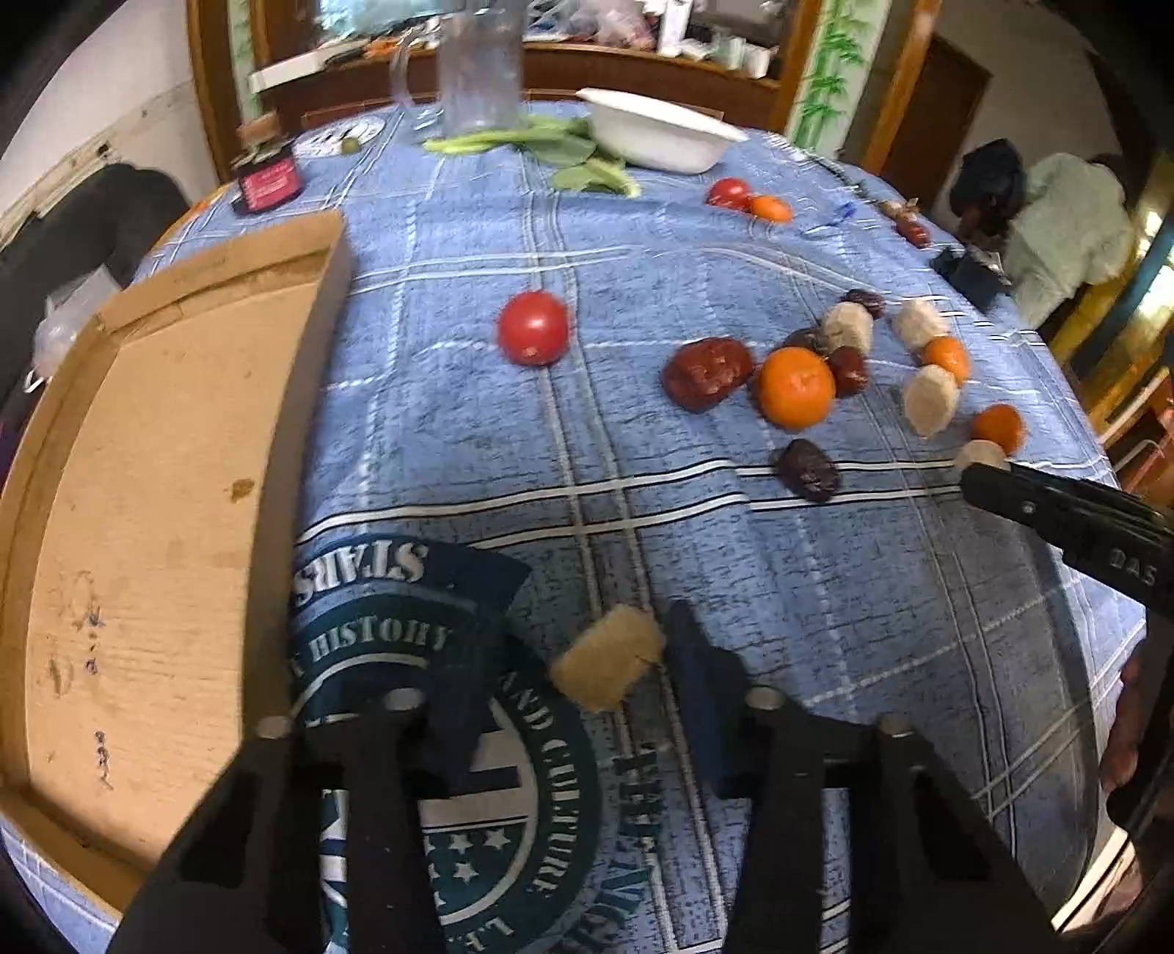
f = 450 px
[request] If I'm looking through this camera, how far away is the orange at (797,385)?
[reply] 15.7 cm
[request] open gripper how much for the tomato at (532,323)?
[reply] 2.7 cm
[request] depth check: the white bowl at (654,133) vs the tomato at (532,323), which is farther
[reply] The white bowl
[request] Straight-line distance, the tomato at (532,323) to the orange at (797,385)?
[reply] 10.4 cm
